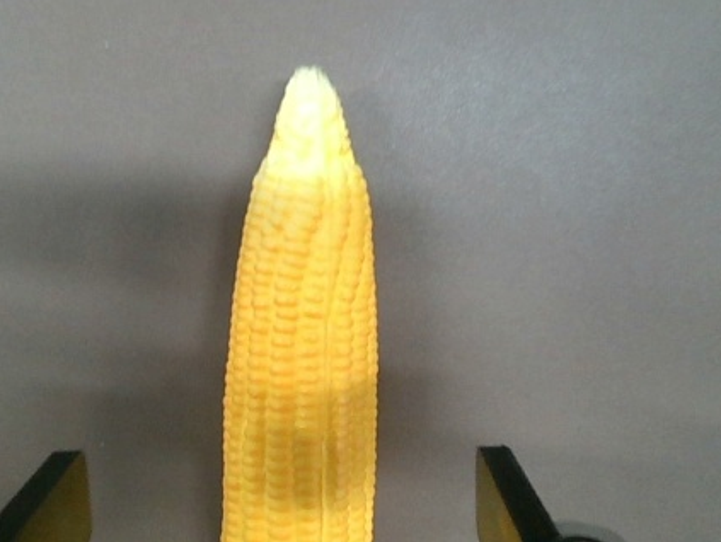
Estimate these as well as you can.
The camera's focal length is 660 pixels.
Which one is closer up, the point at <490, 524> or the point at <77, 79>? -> The point at <490, 524>.
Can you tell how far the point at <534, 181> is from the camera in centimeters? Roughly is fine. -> 22 centimetres.
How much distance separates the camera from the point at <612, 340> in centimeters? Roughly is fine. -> 23 centimetres.
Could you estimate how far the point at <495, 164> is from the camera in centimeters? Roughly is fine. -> 22 centimetres.
